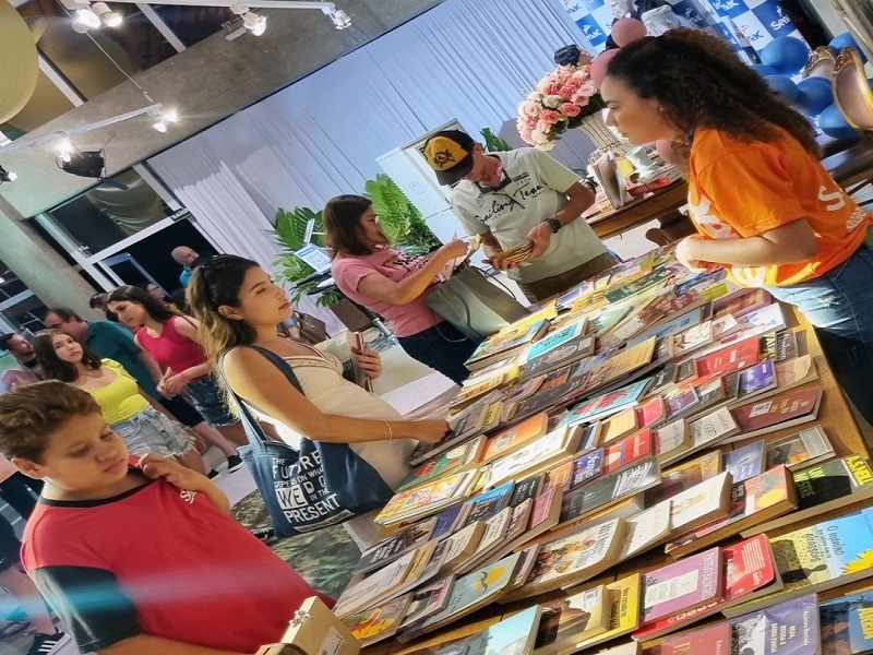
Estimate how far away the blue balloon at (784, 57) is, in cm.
554.7
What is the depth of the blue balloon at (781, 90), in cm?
448.0
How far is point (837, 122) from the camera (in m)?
3.973
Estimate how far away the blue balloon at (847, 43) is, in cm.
482.4
